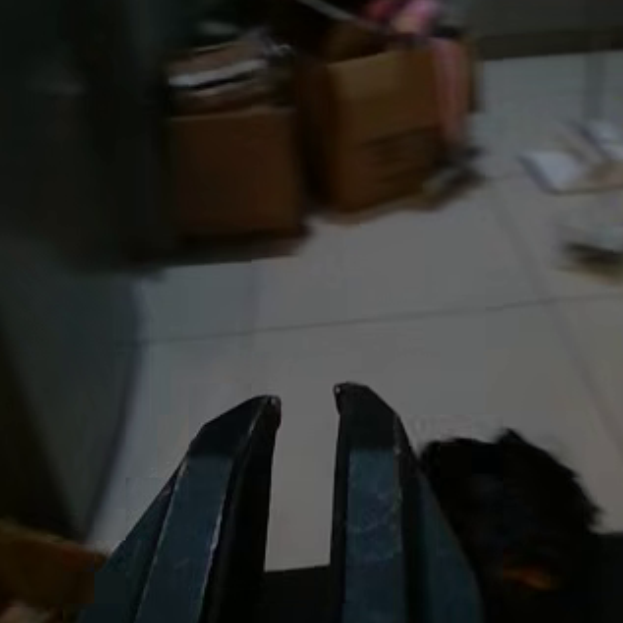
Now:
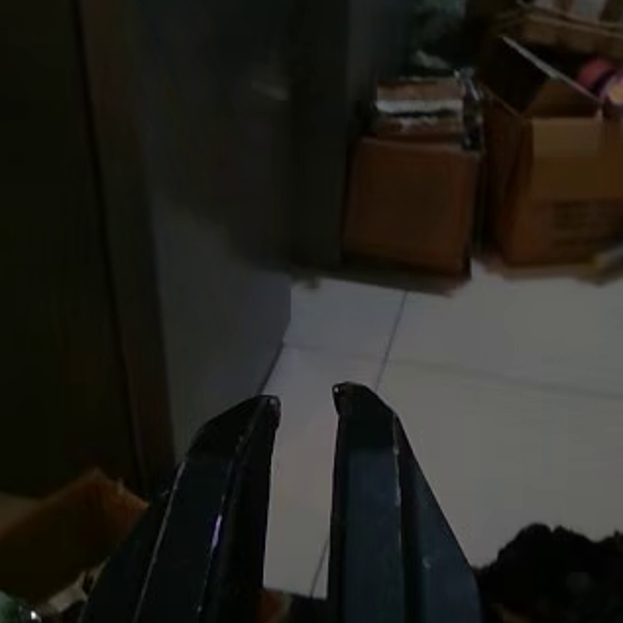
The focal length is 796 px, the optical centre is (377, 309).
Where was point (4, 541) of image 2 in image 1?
out of view
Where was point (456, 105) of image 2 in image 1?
[257, 65]
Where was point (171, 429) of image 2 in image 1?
[47, 452]
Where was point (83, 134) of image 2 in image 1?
out of view
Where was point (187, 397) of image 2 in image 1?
[55, 416]
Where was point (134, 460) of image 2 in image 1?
[15, 495]
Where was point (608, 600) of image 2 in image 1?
[511, 492]
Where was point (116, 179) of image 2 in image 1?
out of view
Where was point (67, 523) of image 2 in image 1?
out of view
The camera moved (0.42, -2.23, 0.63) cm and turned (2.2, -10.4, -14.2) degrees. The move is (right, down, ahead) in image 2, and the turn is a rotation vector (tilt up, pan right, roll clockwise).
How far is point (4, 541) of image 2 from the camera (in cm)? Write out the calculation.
Match in image 1: out of view, so can't triangulate
Estimated depth ≈ 85.3 cm
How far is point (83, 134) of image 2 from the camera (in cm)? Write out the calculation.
Match in image 1: out of view, so can't triangulate
Estimated depth ≈ 81.6 cm
